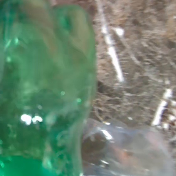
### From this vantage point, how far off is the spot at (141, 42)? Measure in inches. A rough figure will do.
The spot at (141, 42) sits about 9 in away.

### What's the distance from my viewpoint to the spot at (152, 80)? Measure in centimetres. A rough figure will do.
24 cm.

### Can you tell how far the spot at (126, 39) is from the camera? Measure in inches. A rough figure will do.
It's about 9 in away.

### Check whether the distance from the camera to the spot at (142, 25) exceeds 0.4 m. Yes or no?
no

